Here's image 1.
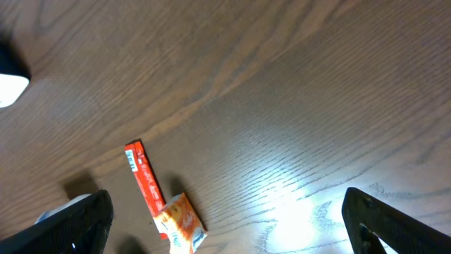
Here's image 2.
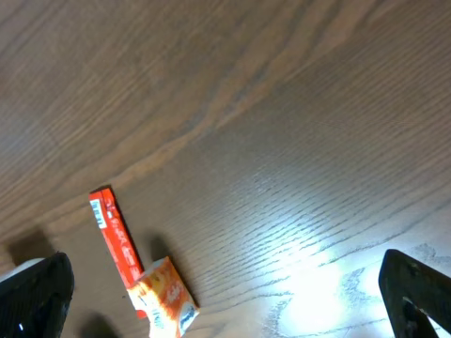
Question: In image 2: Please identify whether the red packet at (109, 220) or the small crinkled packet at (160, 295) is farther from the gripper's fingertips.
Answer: the red packet

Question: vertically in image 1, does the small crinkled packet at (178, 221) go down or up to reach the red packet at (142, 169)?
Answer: up

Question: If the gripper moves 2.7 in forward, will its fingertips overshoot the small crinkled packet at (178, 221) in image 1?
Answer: no

